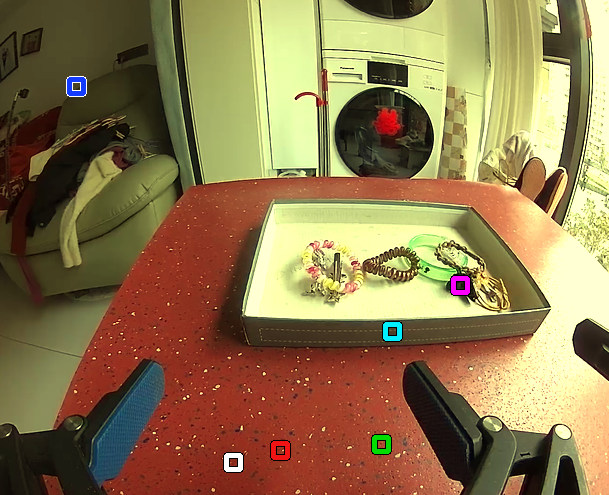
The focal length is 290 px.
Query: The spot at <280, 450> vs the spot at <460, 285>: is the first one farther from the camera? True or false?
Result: false
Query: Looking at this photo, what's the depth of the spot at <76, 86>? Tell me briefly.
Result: Depth: 141.5 cm.
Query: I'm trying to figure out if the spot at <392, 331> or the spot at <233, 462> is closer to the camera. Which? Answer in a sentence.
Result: The spot at <233, 462> is closer to the camera.
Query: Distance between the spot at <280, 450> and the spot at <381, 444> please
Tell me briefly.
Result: Straight line: 6.7 cm.
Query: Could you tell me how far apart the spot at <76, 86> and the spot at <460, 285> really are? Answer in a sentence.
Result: It's about 254.4 cm.
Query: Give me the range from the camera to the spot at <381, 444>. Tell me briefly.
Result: Close to 15.2 cm.
